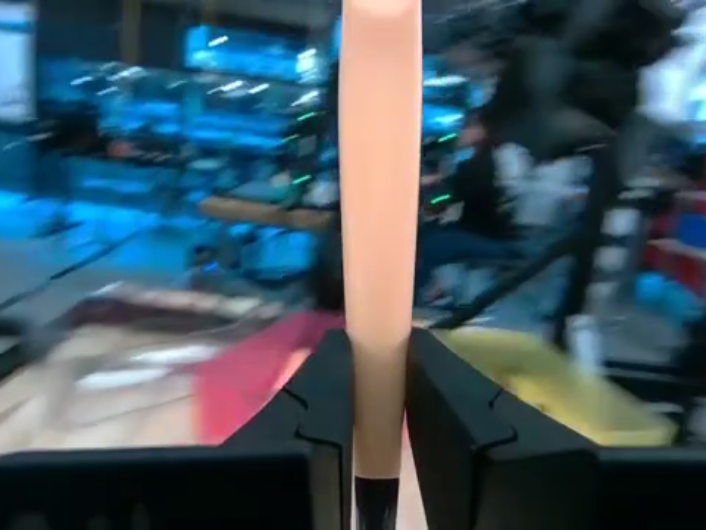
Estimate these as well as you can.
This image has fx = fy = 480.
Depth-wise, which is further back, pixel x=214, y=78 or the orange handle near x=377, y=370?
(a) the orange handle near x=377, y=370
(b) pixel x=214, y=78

b

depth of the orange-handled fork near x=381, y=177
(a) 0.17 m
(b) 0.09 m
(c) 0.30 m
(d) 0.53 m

b

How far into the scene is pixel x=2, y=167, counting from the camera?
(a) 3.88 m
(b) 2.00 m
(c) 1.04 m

a

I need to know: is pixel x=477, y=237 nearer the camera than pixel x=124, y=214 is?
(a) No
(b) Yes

b

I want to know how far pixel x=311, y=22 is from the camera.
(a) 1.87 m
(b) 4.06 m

b

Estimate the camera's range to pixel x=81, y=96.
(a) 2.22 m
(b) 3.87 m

b

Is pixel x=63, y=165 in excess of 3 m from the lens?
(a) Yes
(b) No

a

